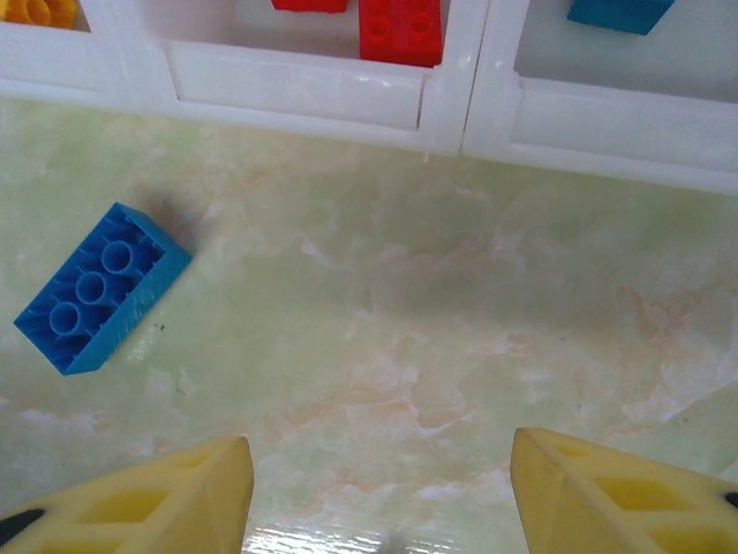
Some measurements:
Question: Suppose the blue lego at x=127, y=262 slid a tiny bit right within the picture. Would its on-screen distance from the red lego at x=398, y=29 grow?
Answer: No.

Question: In the camera view, does sliding the red lego at x=398, y=29 away from the blue lego at x=127, y=262 mean moving it left or right?
Answer: Right.

